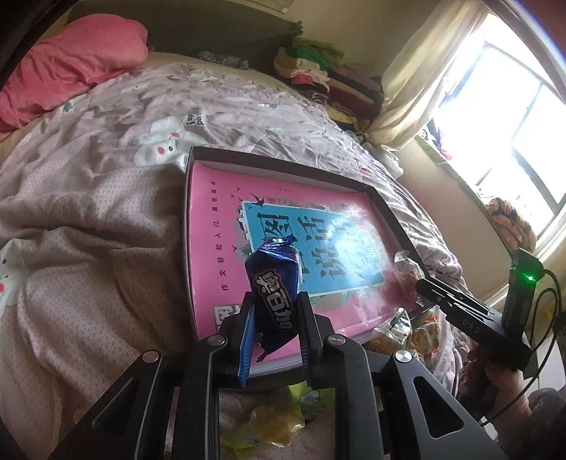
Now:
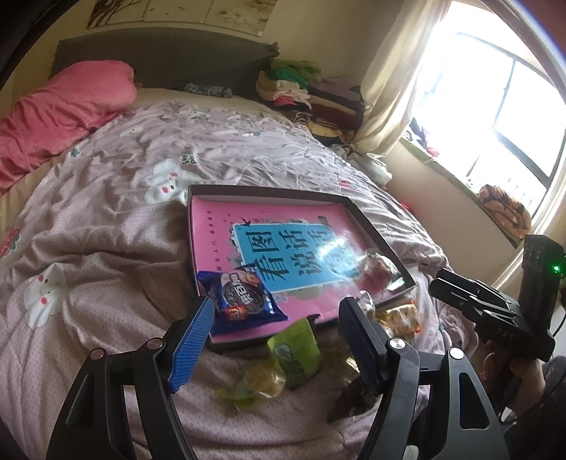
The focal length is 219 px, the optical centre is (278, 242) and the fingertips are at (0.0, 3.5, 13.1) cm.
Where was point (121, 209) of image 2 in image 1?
[102, 170]
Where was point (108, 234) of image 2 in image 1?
[75, 203]
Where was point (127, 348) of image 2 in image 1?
[90, 369]
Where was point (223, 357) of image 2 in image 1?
[222, 395]
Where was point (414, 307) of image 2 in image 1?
[437, 325]
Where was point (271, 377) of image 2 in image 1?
[287, 424]
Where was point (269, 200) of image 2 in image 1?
[287, 177]
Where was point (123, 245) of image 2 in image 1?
[93, 219]
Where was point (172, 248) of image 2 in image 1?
[158, 229]
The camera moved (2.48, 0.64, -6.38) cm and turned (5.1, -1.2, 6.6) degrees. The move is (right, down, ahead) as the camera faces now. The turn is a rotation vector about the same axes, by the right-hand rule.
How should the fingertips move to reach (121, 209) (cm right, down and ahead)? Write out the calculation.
In image 1: (102, 170)
Lens distortion: too large to triangulate
Depth by eye ≈ 23.5 cm
Right of the camera ≈ -20.9 cm
Down from the camera ≈ -4.4 cm
Offset = (right, down, depth) − fingertips = (-20.9, -4.4, 23.5) − (0.0, 3.5, 13.1) = (-20.9, -7.9, 10.4) cm
Between the fingers? no
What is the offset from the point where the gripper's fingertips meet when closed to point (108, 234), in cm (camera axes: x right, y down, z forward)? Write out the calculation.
In image 1: (75, 203)
Lens distortion: too large to triangulate
Depth by eye ≈ 17.9 cm
Right of the camera ≈ -17.9 cm
Down from the camera ≈ -0.8 cm
Offset = (right, down, depth) − fingertips = (-17.9, -0.8, 17.9) − (0.0, 3.5, 13.1) = (-17.9, -4.3, 4.8) cm
Between the fingers? no
